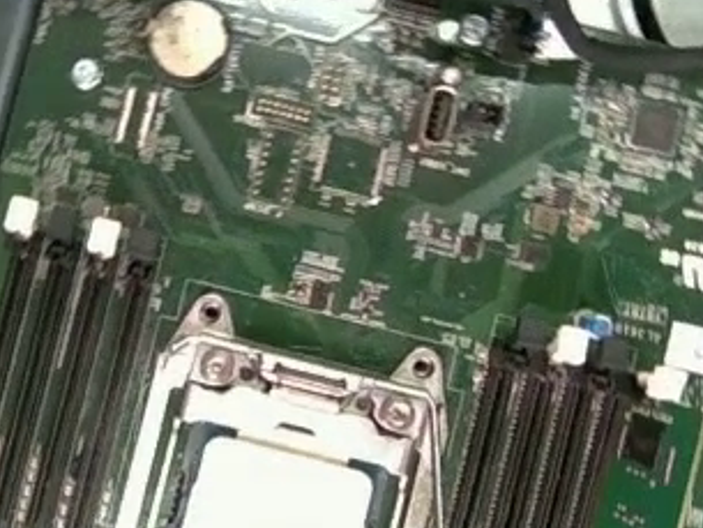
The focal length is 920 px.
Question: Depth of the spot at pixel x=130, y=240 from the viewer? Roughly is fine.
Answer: 22 cm.

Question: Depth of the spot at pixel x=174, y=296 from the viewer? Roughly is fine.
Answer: 23 cm.

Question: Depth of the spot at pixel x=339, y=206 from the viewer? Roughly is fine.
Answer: 24 cm.

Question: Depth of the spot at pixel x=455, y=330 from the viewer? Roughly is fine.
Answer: 24 cm.

